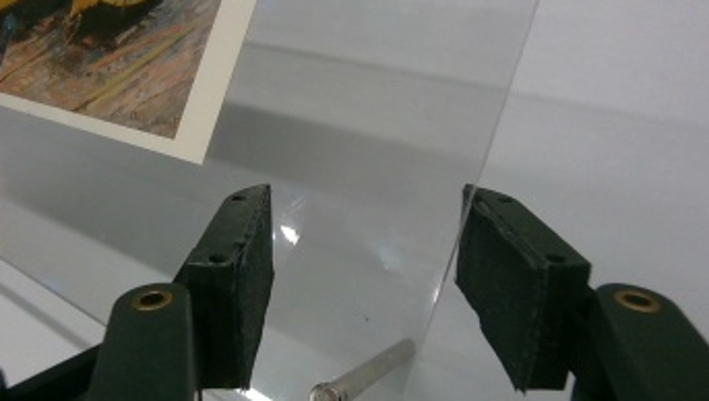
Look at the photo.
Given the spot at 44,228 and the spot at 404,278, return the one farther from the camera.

the spot at 44,228

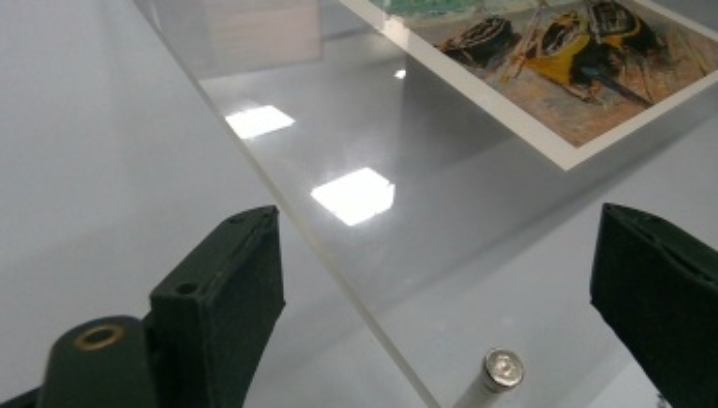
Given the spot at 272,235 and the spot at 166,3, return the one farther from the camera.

the spot at 166,3

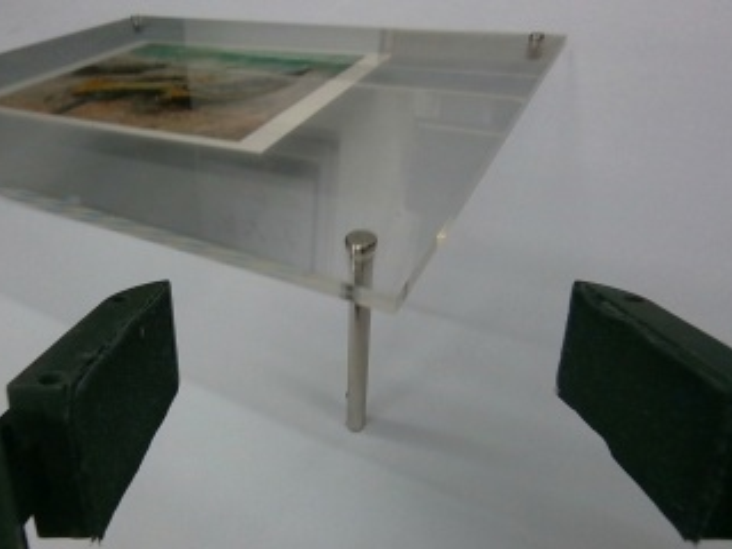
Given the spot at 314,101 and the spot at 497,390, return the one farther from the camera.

the spot at 314,101

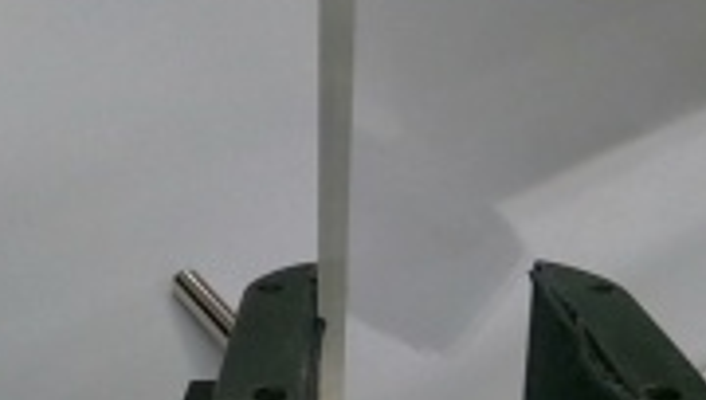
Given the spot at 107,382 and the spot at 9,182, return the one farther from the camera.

the spot at 9,182

